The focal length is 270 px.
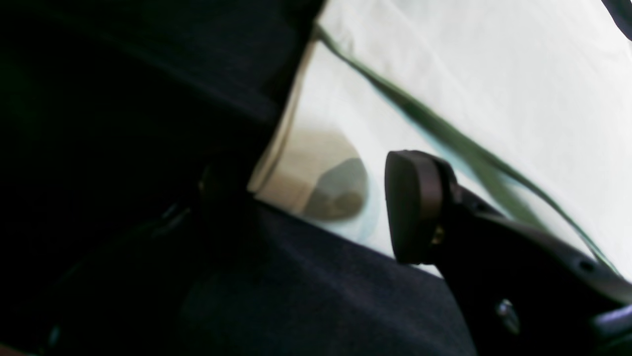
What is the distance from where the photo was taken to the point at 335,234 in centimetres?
12.8

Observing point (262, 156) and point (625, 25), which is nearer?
point (262, 156)

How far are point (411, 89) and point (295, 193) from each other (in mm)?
89

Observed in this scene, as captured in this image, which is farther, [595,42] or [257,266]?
[595,42]

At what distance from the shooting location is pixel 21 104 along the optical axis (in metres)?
0.09

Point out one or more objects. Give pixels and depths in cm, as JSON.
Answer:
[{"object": "T-shirt", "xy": [494, 89], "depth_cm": 18.2}, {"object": "black table cloth", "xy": [321, 296], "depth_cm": 12.4}]

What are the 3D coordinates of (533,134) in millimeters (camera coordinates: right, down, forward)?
(158, -34, 198)

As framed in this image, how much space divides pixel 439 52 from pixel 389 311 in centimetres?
15.2

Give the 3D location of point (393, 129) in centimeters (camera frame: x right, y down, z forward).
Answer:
(4.0, -2.8, 14.6)

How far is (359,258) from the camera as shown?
0.436 ft

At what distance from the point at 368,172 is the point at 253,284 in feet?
0.24

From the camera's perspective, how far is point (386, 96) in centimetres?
14.4

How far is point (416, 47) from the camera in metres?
0.15

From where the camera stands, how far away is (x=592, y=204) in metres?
0.23

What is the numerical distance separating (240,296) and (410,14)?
17.2 cm

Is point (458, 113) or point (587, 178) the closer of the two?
point (458, 113)

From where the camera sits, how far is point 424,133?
154 millimetres

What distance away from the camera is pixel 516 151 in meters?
0.19
